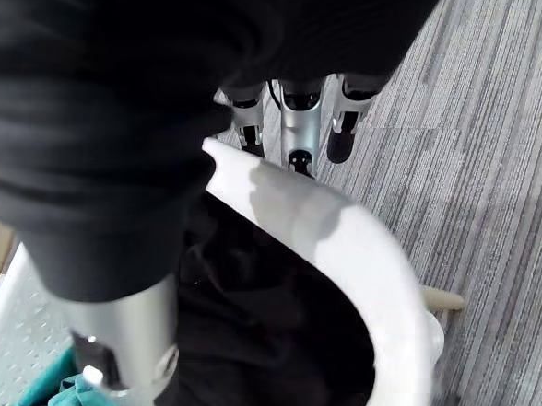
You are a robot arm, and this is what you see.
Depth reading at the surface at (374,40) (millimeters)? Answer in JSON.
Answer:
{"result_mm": 74}
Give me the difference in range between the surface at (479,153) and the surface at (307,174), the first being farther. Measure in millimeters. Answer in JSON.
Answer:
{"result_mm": 281}
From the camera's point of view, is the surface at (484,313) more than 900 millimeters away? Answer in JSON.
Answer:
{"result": false}
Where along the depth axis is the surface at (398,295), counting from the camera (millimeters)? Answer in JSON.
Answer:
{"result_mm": 92}
